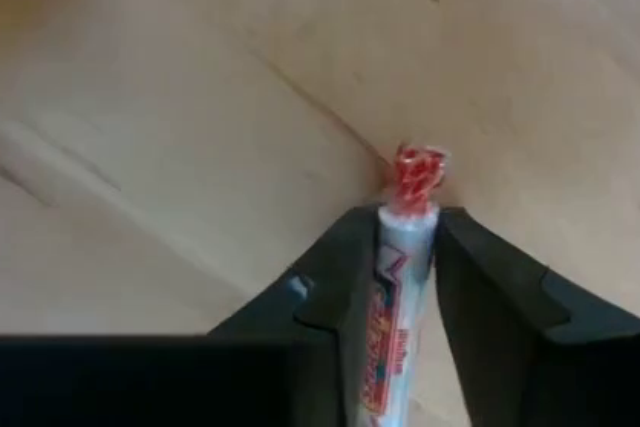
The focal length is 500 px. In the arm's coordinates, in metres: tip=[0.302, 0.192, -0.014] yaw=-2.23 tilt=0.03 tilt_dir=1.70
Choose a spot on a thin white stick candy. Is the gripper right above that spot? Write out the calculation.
Thin white stick candy: pixel (391, 288)
Spot straight below the gripper: (409, 234)
Offset right in the image ≈ -0.005 m
Offset up in the image ≈ 0.000 m
Image right, in the arm's axes = (cos(yaw), sin(yaw)) = (cos(-2.23), sin(-2.23)) = (-0.612, -0.790)
Image up, in the arm's axes = (-sin(yaw), cos(yaw)) = (0.790, -0.612)
Move = offset right × image right + offset up × image up = -0.005 × (-0.612, -0.790) + 0.000 × (0.790, -0.612) = (0.003, 0.004) m
Target = tip + move = (0.302, 0.192) + (0.003, 0.004) = (0.305, 0.196) m
Distance to move = √(0.003² + 0.004²) = 0.005 m
Lined up (within 0.02 m)? 0.005 < 0.02, so yes
